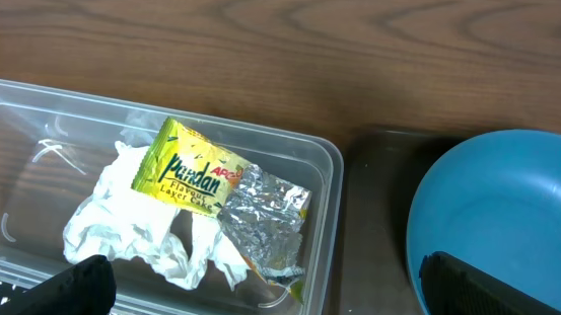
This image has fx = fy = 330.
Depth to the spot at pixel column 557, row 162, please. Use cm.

Around 28.0 cm

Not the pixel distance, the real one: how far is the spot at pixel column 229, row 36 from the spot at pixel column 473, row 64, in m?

Around 0.272 m

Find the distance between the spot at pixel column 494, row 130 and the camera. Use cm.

Around 33.1 cm

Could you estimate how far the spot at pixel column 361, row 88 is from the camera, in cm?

Around 35.2 cm

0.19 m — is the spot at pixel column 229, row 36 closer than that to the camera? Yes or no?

No

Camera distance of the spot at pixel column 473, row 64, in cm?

Around 36.2 cm

